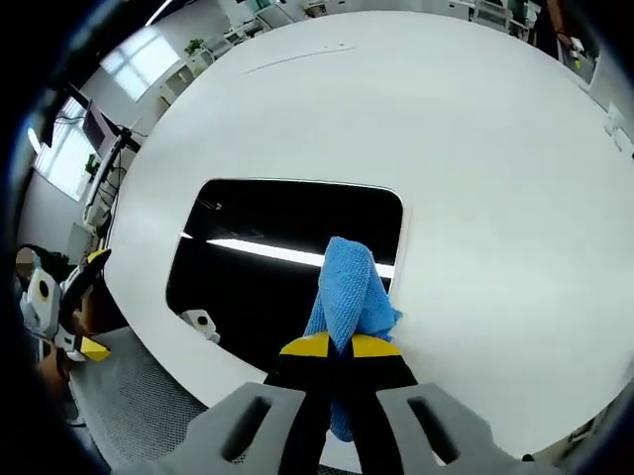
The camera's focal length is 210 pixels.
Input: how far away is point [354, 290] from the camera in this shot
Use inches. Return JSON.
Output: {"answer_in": 3.9}
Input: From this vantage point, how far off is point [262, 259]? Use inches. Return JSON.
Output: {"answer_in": 6.3}
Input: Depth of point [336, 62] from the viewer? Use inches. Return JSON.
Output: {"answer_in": 10.5}
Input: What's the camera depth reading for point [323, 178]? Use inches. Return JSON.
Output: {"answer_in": 6.9}
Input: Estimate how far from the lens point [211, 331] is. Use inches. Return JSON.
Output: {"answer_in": 6.0}
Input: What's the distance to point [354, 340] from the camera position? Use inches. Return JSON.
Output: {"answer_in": 3.5}
